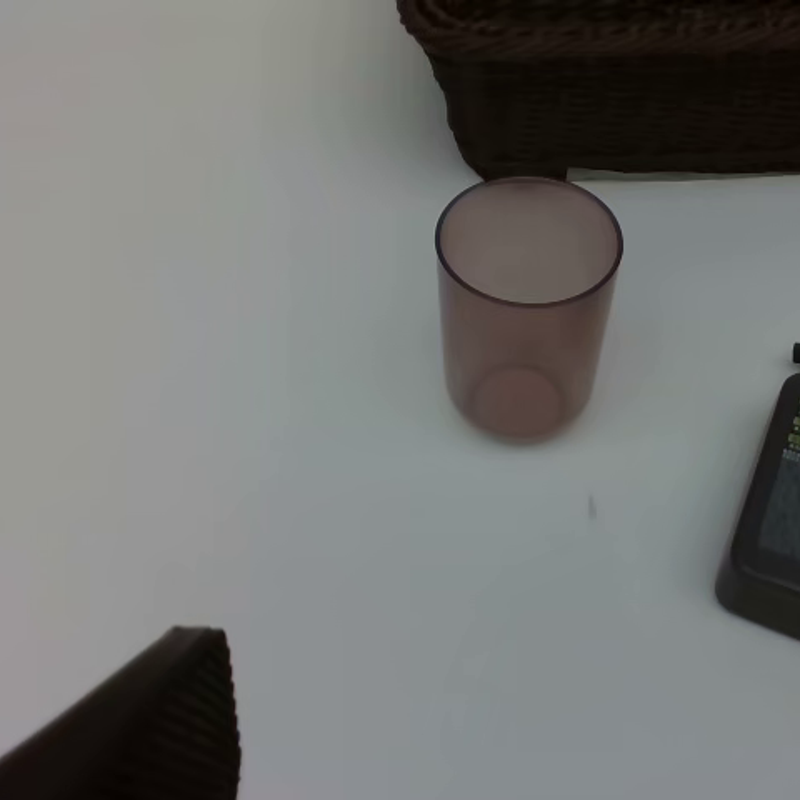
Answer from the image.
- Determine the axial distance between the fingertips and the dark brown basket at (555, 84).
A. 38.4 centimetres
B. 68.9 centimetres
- A.
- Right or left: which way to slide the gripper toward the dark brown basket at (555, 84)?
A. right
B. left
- A.
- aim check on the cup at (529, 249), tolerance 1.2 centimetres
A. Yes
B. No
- B.
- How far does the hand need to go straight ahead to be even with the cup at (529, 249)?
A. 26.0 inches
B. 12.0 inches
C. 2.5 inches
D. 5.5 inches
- B.
